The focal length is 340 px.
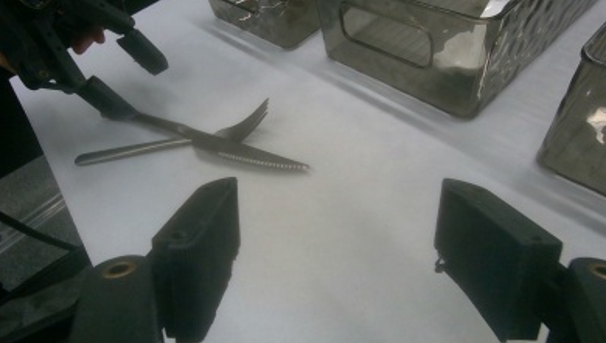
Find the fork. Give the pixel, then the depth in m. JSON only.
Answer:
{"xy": [246, 124], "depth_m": 0.285}

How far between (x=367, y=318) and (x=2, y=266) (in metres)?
1.404

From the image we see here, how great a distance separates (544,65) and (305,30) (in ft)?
0.683

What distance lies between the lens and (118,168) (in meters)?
0.289

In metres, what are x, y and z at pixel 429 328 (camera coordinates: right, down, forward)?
(0.063, 0.078, 0.164)

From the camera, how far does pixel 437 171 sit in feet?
0.714

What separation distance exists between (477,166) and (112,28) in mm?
301

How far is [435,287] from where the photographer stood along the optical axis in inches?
6.88

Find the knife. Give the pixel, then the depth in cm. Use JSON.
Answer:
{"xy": [246, 152], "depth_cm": 25.7}

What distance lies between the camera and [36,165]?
1389mm

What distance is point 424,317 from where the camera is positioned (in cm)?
16.7

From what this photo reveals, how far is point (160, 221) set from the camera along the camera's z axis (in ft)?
0.798

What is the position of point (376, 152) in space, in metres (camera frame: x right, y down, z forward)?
(0.052, -0.013, 0.238)

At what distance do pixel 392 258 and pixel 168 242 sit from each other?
14.9 centimetres

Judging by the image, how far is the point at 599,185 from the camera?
180mm

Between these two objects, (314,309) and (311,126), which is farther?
(311,126)

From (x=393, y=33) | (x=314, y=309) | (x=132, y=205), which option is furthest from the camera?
(x=132, y=205)

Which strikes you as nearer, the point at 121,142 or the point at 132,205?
the point at 132,205

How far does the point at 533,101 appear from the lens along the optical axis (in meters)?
0.235
